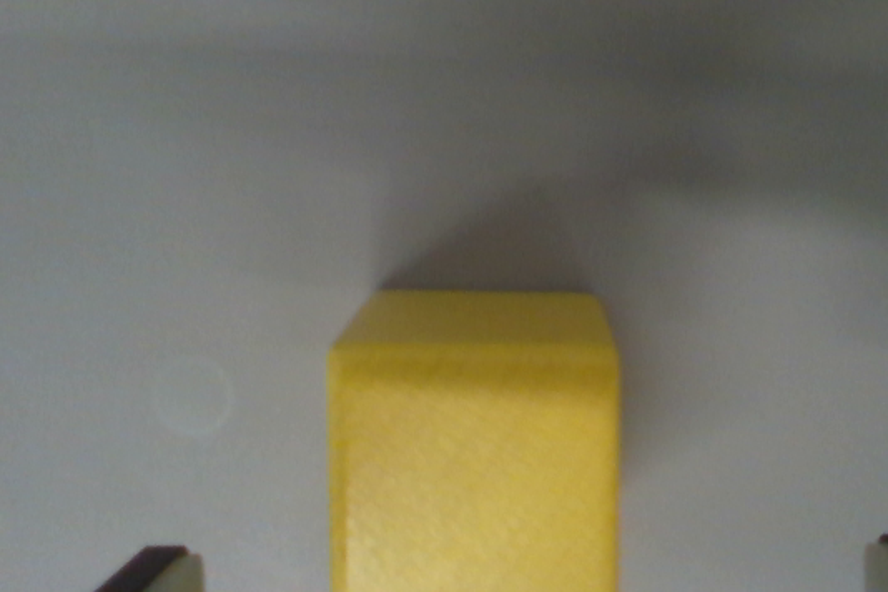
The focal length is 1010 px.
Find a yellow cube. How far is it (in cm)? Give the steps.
Location: (474, 399)
Endpoints: (330, 441), (617, 441)
Size in pixels = 617 - 330 = 287 px
Actual size ≈ 4.4 cm
Distance = focal length * actual size / size in pixels = 1010 * 4.4 / 287 = 15.5 cm
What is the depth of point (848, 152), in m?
0.194
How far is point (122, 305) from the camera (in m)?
0.197
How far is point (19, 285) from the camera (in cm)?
19.6
